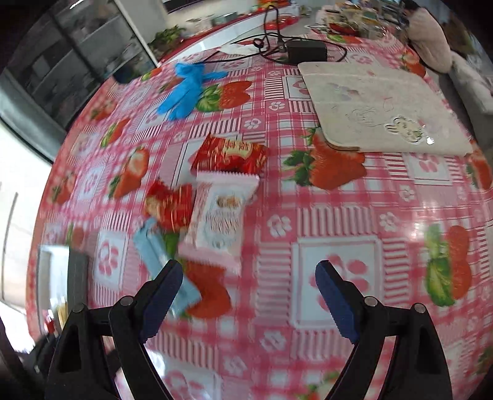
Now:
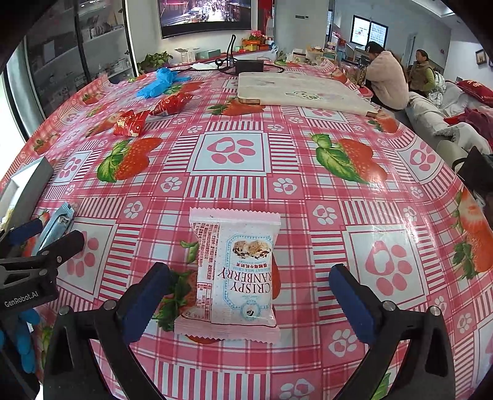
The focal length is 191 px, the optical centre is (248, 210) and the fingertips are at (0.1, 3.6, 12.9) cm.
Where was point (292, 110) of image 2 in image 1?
[398, 164]
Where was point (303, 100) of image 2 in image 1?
[409, 143]
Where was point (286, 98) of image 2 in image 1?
[389, 140]
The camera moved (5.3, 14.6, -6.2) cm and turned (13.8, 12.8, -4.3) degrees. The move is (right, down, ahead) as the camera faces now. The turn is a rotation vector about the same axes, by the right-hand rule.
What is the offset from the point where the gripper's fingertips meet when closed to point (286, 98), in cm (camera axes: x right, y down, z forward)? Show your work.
In image 1: (389, 140)
Lens distortion: too large to triangulate
Depth by eye ~ 24.3 cm
Right of the camera ~ 5.6 cm
Down from the camera ~ -16.6 cm
From the fingertips = (right, down, depth) - fingertips = (5.6, -16.6, 24.3) - (0.1, 3.6, 12.9) = (5.5, -20.2, 11.4) cm
Between the fingers? no
